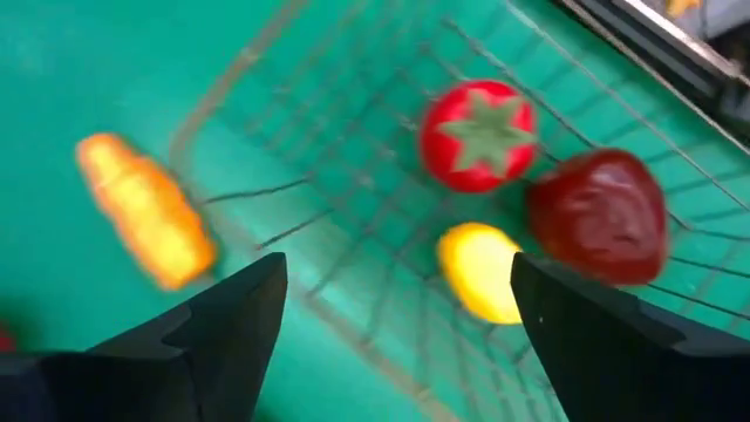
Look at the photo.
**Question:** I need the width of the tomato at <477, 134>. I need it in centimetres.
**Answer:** 6.5

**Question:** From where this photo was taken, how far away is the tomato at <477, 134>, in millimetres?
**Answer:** 209

